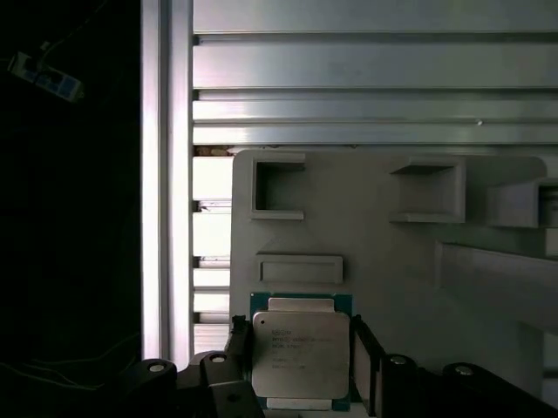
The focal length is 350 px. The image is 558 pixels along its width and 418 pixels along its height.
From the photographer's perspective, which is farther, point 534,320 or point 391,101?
point 391,101

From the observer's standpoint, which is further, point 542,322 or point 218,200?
point 218,200

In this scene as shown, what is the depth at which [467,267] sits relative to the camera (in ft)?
0.654

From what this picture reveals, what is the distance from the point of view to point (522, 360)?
23.7 centimetres

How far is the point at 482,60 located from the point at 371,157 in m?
0.107

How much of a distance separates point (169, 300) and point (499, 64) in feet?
0.950

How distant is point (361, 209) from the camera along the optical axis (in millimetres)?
237

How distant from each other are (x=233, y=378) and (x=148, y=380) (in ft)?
0.076

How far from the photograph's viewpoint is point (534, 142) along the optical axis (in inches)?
9.53

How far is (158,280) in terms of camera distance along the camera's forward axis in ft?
0.807

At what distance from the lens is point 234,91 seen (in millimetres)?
248

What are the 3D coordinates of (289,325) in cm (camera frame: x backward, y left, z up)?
(-14.3, -0.5, -4.6)

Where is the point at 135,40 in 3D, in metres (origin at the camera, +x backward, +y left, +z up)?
(-1.065, 0.441, 0.546)

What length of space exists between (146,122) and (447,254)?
0.741ft

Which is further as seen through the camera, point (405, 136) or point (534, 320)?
point (405, 136)

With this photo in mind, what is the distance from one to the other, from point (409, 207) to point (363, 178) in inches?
1.46

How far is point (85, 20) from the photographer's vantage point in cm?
106.7

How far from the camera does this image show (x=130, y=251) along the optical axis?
3.524 ft

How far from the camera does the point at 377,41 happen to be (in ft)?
0.800

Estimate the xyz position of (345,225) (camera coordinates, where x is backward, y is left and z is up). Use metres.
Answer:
(-0.237, -0.047, -0.007)

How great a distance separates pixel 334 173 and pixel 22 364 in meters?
1.308
